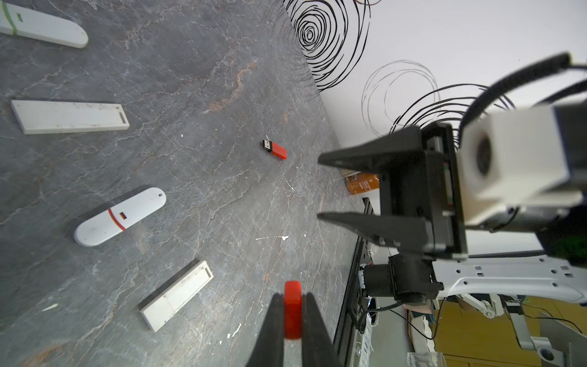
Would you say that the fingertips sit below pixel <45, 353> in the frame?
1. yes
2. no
2.
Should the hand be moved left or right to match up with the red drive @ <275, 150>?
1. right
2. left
2.
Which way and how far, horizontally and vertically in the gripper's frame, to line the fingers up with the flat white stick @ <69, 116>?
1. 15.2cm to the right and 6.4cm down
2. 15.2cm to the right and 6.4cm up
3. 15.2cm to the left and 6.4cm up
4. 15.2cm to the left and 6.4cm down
3.
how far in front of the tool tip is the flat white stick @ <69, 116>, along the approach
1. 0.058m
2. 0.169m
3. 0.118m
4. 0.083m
4.
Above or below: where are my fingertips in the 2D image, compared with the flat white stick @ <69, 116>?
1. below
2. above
1.
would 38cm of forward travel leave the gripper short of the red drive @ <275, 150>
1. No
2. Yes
1.
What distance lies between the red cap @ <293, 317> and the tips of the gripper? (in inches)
0.3in
